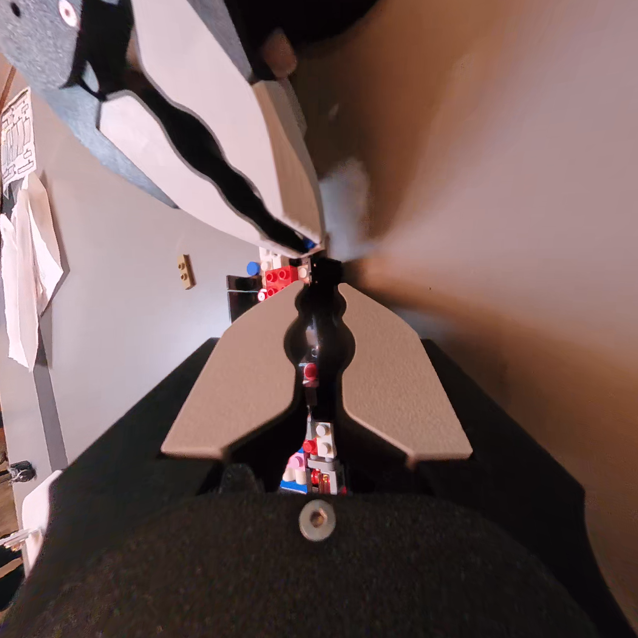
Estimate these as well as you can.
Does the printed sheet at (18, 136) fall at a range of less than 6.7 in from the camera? no
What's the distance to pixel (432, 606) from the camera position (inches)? 1.6 in
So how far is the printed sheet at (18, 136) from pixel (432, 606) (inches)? 23.1 in
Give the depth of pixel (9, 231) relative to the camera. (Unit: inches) 14.0 in
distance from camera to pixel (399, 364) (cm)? 8.5 cm
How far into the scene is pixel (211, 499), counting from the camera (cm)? 5.3 cm
